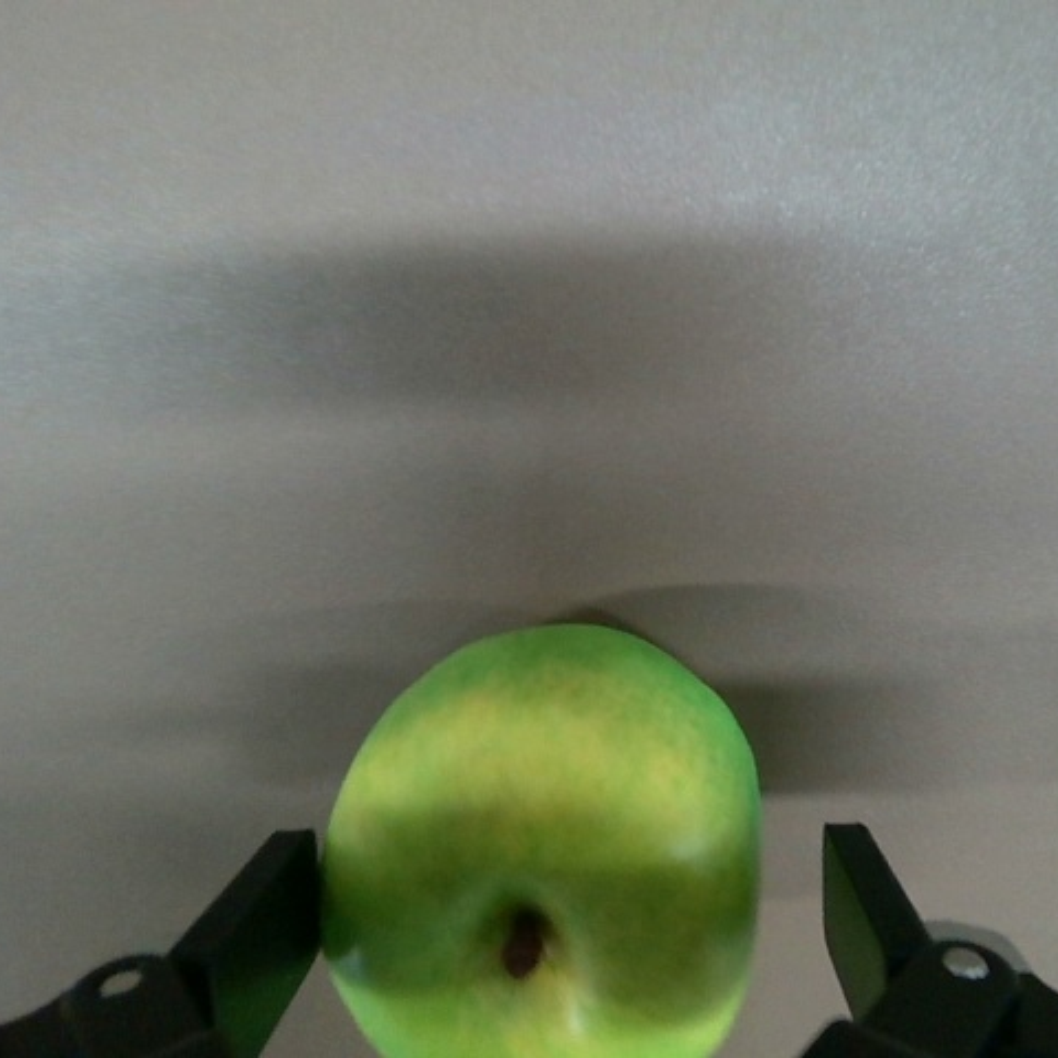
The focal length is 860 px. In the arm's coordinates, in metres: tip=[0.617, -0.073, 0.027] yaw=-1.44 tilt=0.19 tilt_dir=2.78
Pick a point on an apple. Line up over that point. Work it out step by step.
Apple: at (543, 865)
Spot straight below the gripper: (572, 842)
Offset right in the image: about 0.000 m
Offset up in the image: about 0.019 m (measured in the arm's xy plane; from this camera angle, the point appears below the landing spot)
Image right, in the arm's axes = (cos(yaw), sin(yaw)) = (cos(-1.44), sin(-1.44)) = (0.130, -0.991)
Image up, in the arm's axes = (-sin(yaw), cos(yaw)) = (0.991, 0.130)
Move = offset right * image right + offset up * image up = 0.000 * (0.130, -0.991) + 0.019 * (0.991, 0.130) = (0.019, 0.002) m
New position = tip + move = (0.617, -0.073) + (0.019, 0.002) = (0.636, -0.071) m
Distance to move = sqrt(0.019^2 + 0.002^2) = 0.019 m
Lined up already (within 0.02 m)? 0.019 < 0.02, so yes
